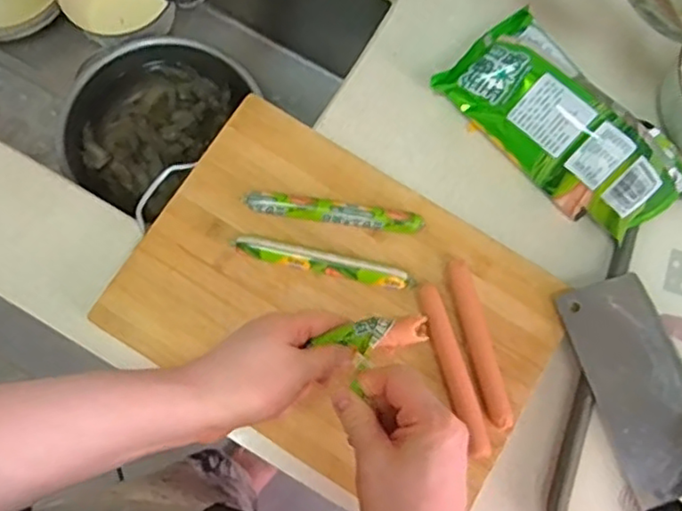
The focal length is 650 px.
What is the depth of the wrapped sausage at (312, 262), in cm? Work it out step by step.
Endpoints: (234, 243), (412, 282)
Physical size ≈ 15.9 cm
Apparent size = sqrt((412 - 234)^2 + (282 - 243)^2) = 182 px
Distance = focal length * physical size / apparent size = 650 * 15.9 / 182 = 56.8 cm
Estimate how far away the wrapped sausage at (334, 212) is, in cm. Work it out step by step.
Endpoints: (244, 199), (424, 224)
Physical size ≈ 16.1 cm
Apparent size = sqrt((424 - 244)^2 + (224 - 199)^2) = 182 px
Distance = focal length * physical size / apparent size = 650 * 16.1 / 182 = 57.5 cm
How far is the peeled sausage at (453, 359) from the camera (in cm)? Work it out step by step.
Endpoints: (424, 283), (483, 457)
Physical size ≈ 15.8 cm
Apparent size = sqrt((483 - 424)^2 + (457 - 283)^2) = 184 px
Distance = focal length * physical size / apparent size = 650 * 15.8 / 184 = 55.8 cm
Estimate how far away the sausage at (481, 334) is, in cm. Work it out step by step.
Endpoints: (454, 258), (503, 430)
Physical size ≈ 15.4 cm
Apparent size = sqrt((503 - 454)^2 + (430 - 258)^2) = 179 px
Distance = focal length * physical size / apparent size = 650 * 15.4 / 179 = 55.9 cm
